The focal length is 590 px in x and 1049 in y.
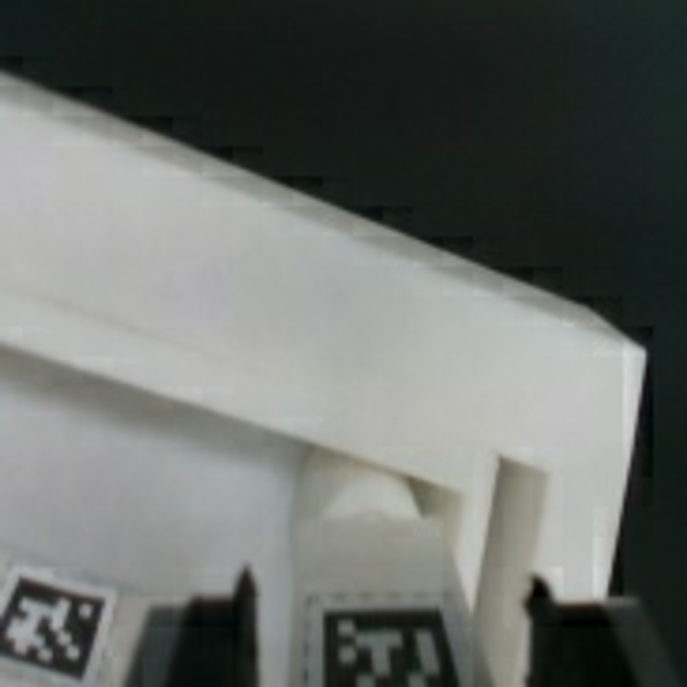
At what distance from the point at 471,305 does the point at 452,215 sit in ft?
0.10

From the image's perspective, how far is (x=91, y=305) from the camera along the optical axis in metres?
0.12

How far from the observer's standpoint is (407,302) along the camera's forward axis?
0.13m

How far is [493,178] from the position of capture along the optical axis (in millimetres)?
155

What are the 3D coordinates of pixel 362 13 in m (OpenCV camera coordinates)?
(0.005, -0.046, 0.146)

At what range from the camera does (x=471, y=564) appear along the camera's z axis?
0.451ft

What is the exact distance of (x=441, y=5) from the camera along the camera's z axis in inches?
5.81

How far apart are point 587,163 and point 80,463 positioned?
0.455 ft

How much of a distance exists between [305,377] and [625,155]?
96mm

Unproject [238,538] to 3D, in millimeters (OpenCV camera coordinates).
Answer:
(-28, 29, 159)

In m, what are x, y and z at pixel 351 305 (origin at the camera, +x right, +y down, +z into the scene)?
(0.002, -0.004, 0.126)

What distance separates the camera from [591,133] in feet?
0.51

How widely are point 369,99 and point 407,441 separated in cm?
5.0

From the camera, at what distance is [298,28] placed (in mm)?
144

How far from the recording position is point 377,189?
0.15 metres

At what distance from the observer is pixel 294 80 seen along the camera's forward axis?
0.15 m

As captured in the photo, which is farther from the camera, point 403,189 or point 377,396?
point 403,189

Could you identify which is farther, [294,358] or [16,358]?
[16,358]

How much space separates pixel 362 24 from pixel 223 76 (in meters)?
0.04

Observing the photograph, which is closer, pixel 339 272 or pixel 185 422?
pixel 339 272
